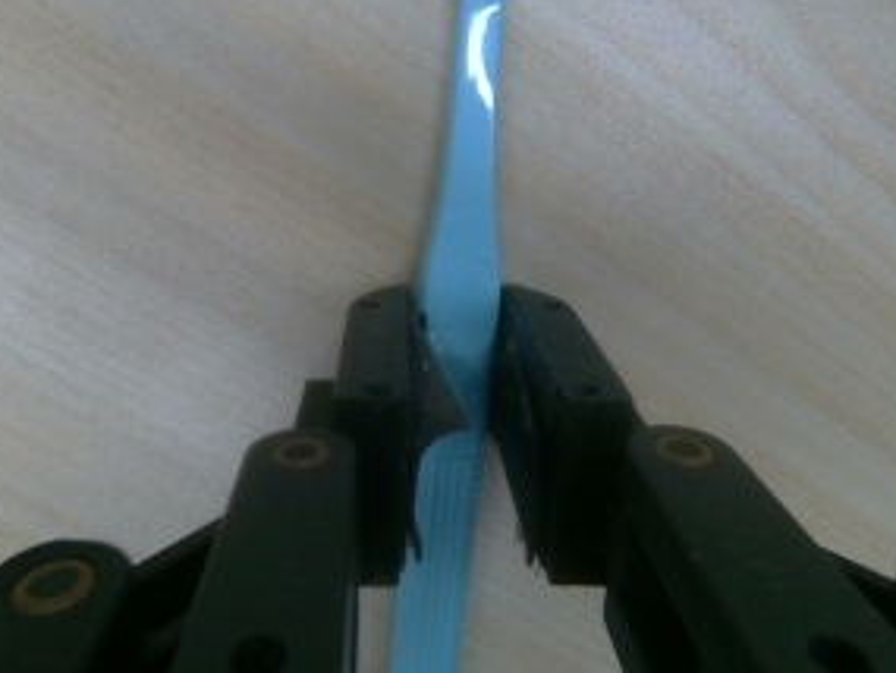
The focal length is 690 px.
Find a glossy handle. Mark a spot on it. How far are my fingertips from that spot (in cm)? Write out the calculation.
Where the fingertips would meet: at (445, 335), depth ≈ 11.2 cm
Glossy handle: at (470, 155), depth ≈ 10.7 cm
Forward = object depth - fingertip depth = 10.7 - 11.2 = -0.5 cm
Right of the fingertips ≈ 0.3 cm
Down from the fingertips ≈ -2.8 cm
Straight-line distance = √(forward² + right² + down²) = √((-0.5)² + 0.3² + (-2.8)²) = 2.9 cm
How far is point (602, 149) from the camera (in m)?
0.107
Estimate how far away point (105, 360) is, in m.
0.117
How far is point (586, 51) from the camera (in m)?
0.102
